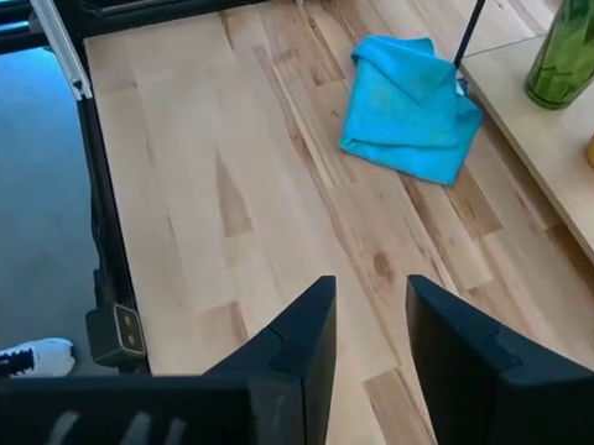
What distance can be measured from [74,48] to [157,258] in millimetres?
345

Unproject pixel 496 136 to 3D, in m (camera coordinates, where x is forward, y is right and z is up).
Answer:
(0.506, 0.265, 0.114)

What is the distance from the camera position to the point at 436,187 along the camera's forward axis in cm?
47.8

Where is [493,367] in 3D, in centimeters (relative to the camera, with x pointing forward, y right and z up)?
(5.8, 3.0, -2.2)

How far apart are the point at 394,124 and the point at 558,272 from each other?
10.33 inches

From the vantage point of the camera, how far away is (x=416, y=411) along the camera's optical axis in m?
0.373

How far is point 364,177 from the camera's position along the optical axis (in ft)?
1.591

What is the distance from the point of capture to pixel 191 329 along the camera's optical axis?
16.28 inches

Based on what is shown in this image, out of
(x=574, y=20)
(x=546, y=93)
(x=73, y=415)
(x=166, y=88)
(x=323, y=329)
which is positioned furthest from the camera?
(x=166, y=88)

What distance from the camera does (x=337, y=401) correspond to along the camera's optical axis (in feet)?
1.245

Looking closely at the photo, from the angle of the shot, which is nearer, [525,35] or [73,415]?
[73,415]

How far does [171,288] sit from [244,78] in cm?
30.0

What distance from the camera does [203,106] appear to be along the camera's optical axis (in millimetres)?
538

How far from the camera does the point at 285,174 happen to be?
1.601 feet

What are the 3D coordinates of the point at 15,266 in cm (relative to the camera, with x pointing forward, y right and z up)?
(140.6, -92.0, -14.5)

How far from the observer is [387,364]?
392mm

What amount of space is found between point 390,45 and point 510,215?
28.0 centimetres

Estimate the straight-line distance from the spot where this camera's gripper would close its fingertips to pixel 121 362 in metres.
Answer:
0.336

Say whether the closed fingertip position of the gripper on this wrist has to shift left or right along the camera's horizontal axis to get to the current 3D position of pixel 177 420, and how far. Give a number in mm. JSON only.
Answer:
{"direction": "left", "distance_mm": 32}

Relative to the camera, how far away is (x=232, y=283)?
1.418 feet

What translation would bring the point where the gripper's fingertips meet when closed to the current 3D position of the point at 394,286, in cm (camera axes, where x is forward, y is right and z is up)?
(31.9, 8.4, -5.0)

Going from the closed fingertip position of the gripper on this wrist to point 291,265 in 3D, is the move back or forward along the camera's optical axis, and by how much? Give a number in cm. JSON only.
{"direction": "forward", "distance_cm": 33.1}

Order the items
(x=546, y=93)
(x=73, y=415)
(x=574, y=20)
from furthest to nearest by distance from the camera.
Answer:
(x=546, y=93) > (x=574, y=20) > (x=73, y=415)

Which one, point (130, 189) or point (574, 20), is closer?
point (574, 20)

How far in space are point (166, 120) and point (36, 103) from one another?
1506mm

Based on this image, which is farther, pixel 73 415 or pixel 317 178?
pixel 317 178

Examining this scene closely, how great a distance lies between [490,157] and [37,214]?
152.2 cm
